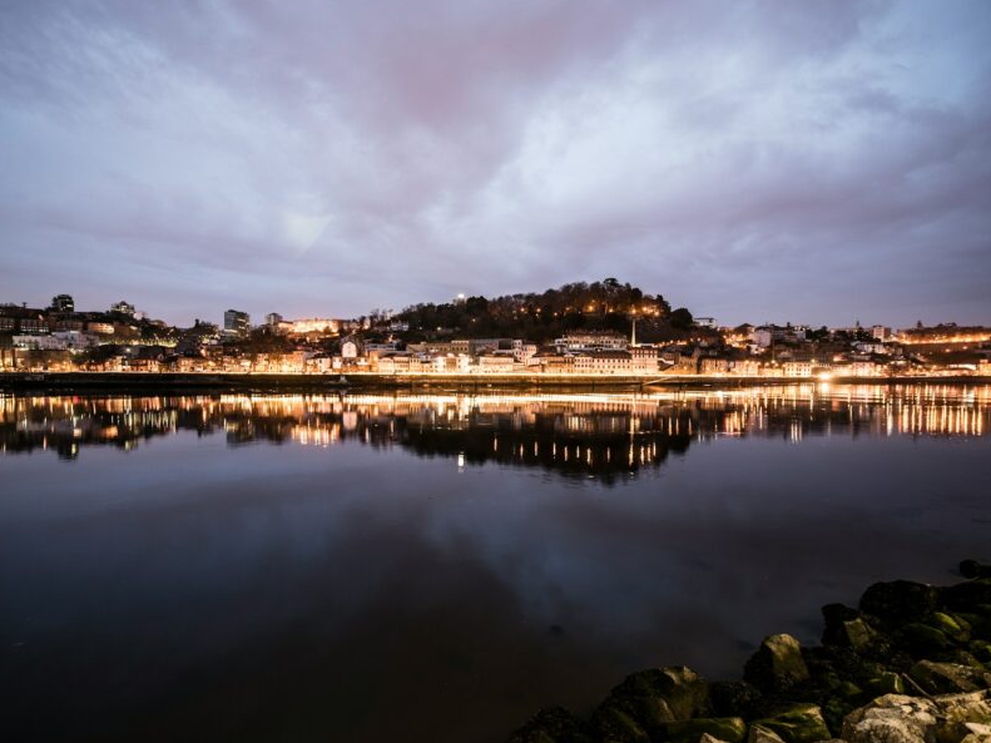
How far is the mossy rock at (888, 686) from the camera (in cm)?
540.2
